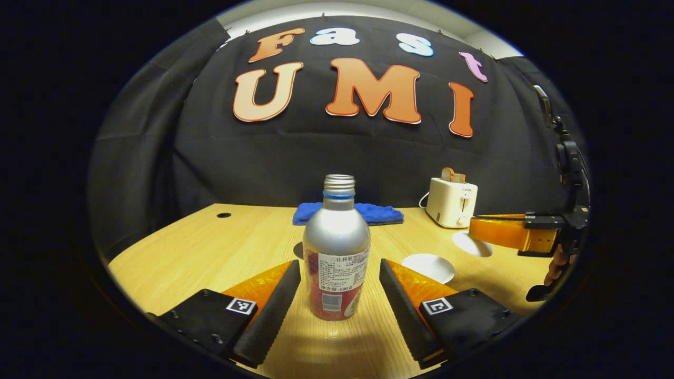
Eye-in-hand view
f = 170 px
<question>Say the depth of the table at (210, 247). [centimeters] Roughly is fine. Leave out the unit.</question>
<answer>30</answer>
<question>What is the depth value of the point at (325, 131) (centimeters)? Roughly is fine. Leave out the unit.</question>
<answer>57</answer>
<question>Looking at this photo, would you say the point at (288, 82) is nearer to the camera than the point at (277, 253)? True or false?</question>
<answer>False.</answer>
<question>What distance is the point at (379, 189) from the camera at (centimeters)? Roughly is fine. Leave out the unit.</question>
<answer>65</answer>
